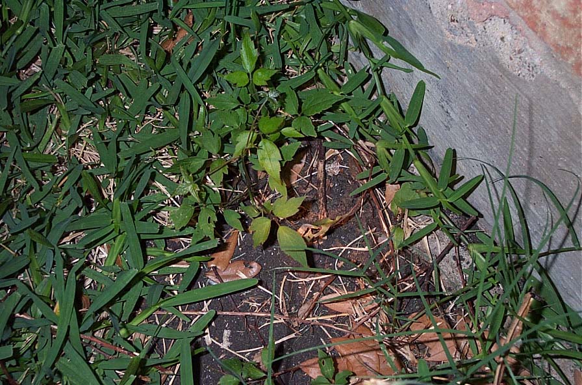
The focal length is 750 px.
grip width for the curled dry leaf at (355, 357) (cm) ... 4
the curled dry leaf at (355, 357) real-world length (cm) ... 8
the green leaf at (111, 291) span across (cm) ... 1
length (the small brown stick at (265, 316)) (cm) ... 17
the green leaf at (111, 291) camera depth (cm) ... 61
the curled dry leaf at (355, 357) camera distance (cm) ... 62
